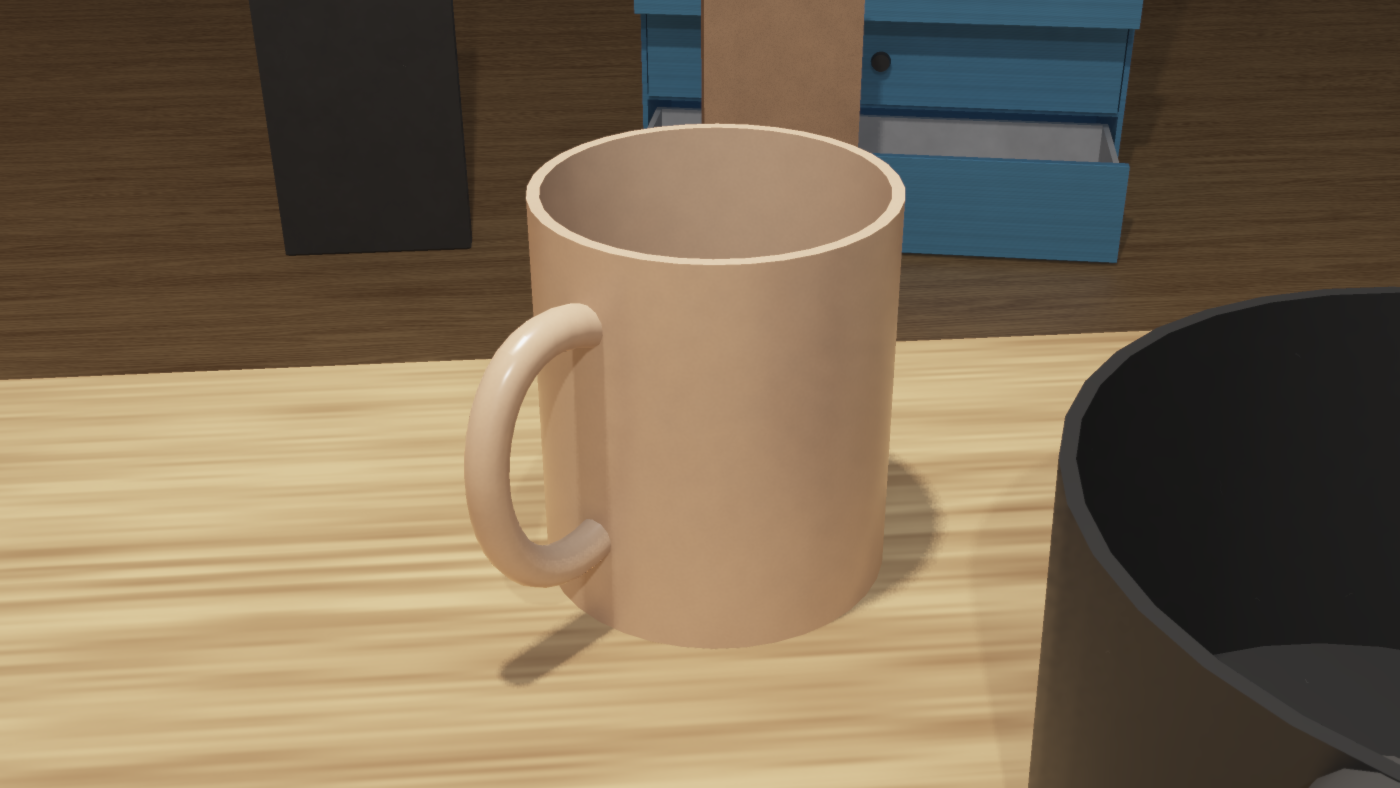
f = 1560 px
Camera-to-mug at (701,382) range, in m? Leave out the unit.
0.342
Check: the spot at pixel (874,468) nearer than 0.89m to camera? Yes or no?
Yes
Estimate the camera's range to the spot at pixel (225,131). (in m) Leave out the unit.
2.555
